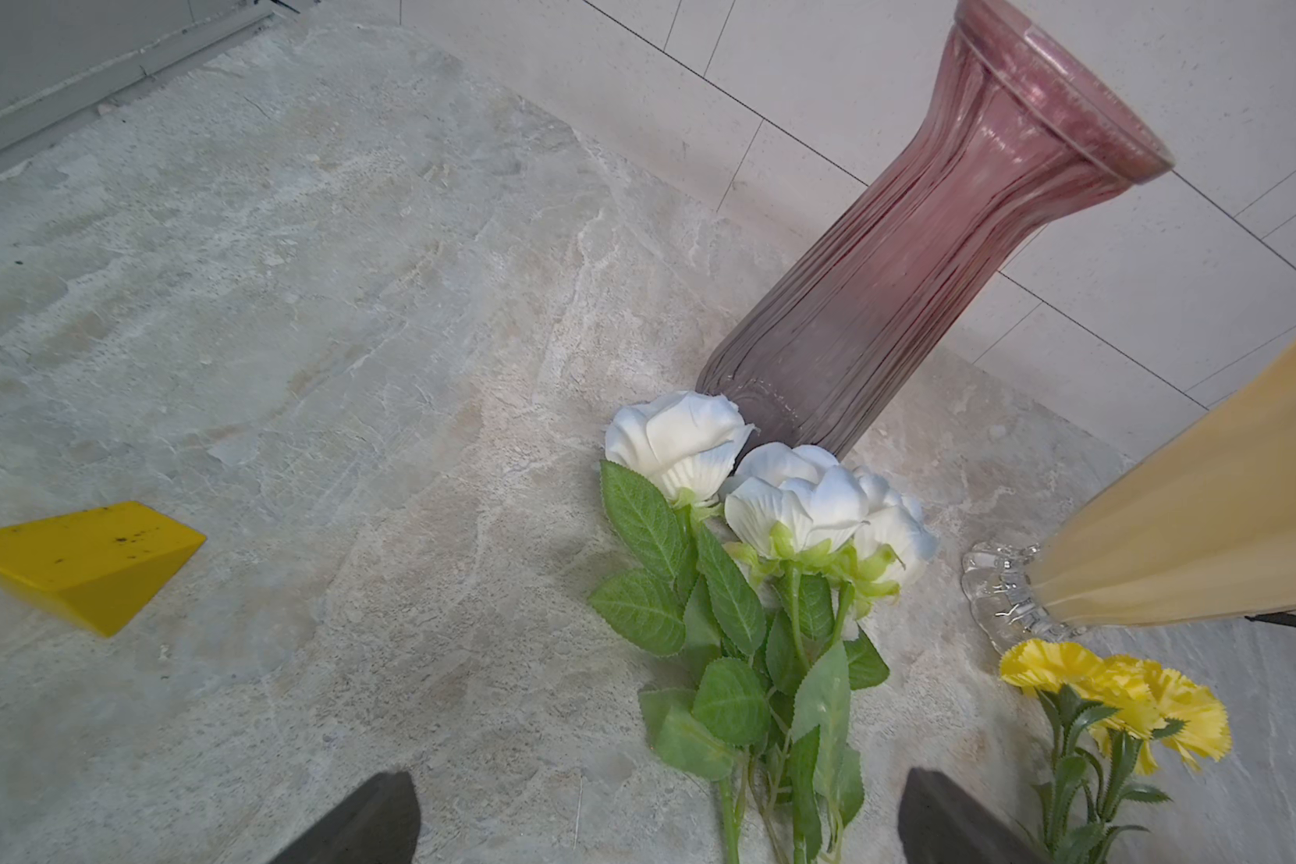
What distance is the bloom near [679, 437] from the camera at? [metres] Reply in plain English. -> Measured from the camera, the bloom near [679, 437] is 0.249 meters away.
What distance is the purple vase from the camera at? [metres] Reply in plain English. -> Measured from the camera, the purple vase is 0.191 meters away.
What distance is the yellow wedge block from the camera at? [metres] Reply in plain English. -> Measured from the camera, the yellow wedge block is 0.156 meters away.
Quick one: is the bloom near [679, 437] under 0.03 meters wide? (Y/N) -> N
